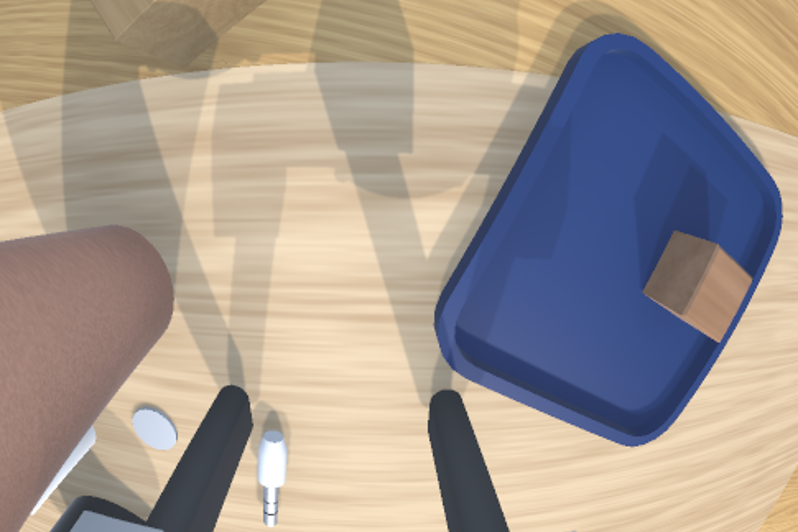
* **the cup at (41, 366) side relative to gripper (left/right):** left
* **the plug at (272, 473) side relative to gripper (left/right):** left
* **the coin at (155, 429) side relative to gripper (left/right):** left
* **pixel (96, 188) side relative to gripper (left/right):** left
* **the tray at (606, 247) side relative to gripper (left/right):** right
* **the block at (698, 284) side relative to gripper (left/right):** right
